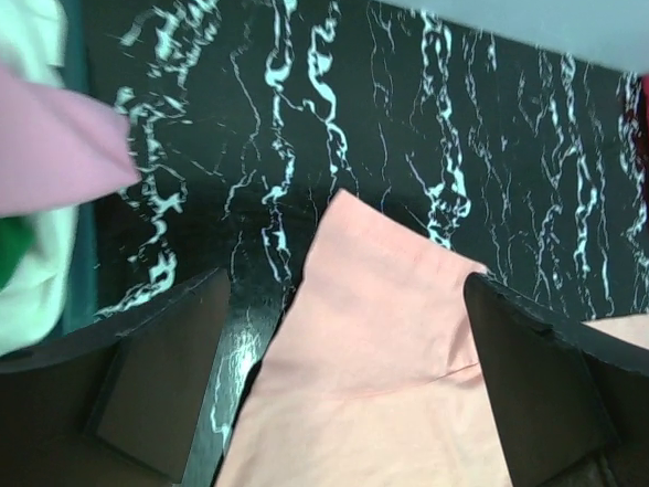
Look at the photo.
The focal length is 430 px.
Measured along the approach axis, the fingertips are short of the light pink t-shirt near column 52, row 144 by 7cm.
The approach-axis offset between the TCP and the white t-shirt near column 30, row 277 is 3cm.
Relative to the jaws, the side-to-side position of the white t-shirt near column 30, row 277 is 16cm left.
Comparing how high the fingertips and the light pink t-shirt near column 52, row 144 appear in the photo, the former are lower.
